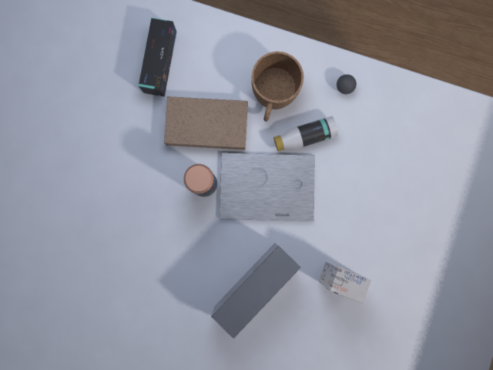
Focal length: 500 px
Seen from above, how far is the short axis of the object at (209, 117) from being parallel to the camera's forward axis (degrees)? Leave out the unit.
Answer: 3
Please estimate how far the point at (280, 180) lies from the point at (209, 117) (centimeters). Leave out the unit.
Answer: 18.9
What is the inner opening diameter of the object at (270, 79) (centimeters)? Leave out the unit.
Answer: 9.0
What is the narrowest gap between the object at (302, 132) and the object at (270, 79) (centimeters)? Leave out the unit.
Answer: 3.4
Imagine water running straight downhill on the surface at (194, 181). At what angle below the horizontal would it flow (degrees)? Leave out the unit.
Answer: 0
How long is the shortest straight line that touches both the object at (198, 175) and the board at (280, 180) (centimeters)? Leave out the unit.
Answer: 0.6
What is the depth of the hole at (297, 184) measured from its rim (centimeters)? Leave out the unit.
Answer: 0.4
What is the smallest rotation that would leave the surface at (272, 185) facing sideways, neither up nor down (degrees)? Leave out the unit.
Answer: 90
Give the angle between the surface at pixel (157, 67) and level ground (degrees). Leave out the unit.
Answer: 0
